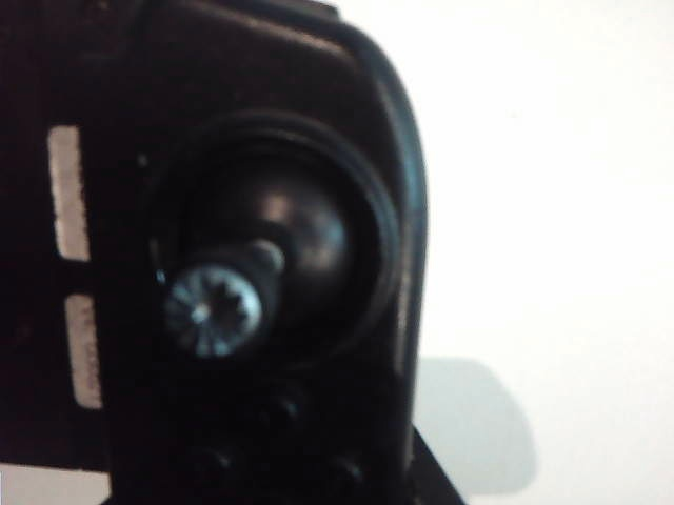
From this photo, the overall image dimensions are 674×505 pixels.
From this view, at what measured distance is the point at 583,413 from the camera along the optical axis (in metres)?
0.109

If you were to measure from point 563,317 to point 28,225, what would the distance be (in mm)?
97

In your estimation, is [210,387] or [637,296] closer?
[210,387]

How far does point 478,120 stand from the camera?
0.088 metres

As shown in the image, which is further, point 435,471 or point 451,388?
point 451,388

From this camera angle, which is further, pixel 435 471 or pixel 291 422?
pixel 435 471

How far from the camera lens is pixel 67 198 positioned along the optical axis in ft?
0.217

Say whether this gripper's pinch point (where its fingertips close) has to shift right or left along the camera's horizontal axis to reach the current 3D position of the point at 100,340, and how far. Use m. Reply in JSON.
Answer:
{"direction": "left", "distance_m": 0.025}

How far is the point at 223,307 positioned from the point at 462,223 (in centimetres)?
5.7

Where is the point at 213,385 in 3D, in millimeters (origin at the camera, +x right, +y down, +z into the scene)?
(-17, 18, 63)

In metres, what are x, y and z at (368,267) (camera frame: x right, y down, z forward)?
(0.003, 0.002, 0.057)

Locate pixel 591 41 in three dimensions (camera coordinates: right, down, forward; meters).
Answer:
(0.042, -0.035, 0.081)

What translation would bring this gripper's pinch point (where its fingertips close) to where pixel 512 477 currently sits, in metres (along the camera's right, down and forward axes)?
(0.050, 0.018, 0.022)

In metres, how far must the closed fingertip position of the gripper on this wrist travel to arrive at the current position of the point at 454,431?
0.040

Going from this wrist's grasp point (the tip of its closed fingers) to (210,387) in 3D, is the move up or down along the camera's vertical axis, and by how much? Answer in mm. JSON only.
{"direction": "up", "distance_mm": 19}

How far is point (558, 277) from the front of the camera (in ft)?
0.316

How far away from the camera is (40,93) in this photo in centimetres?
6.1

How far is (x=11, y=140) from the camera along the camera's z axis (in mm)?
65

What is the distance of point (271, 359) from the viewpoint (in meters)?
0.060

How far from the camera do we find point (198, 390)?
63 mm

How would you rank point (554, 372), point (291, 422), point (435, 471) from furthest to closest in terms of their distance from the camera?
1. point (554, 372)
2. point (435, 471)
3. point (291, 422)

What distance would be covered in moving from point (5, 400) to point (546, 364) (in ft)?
0.336

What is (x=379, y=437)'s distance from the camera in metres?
0.063

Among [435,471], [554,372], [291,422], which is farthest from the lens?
[554,372]

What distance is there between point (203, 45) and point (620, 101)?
0.233 feet

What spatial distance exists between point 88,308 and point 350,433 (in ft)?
0.139

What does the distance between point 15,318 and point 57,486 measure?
0.085 meters
